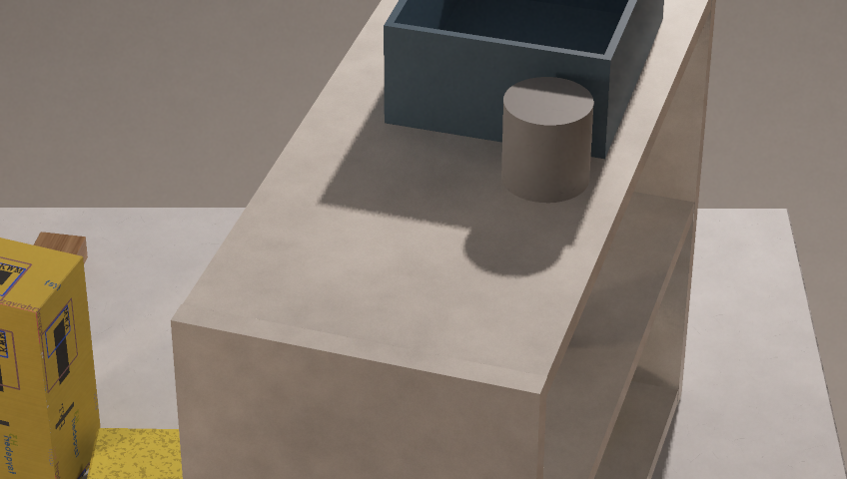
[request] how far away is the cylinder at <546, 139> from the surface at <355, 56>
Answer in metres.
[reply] about 0.22 m
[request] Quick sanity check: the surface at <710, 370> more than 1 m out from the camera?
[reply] yes
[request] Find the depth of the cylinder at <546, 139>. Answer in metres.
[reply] about 1.43 m
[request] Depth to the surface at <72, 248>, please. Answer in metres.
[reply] about 2.03 m
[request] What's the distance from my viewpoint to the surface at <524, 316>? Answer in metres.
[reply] about 1.36 m
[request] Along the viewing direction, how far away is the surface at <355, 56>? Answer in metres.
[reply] about 1.60 m
